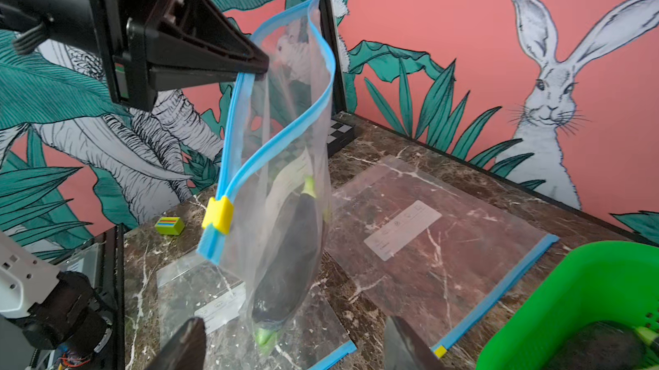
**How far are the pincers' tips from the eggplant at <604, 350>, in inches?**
14.9 inches.

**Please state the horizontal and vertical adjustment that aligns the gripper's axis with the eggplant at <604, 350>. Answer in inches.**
Right by 12.3 inches / down by 7.3 inches.

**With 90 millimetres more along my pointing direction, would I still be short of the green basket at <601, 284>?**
Yes.

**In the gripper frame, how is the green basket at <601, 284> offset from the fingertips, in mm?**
Right by 332 millimetres / down by 147 millimetres / forward by 155 millimetres.

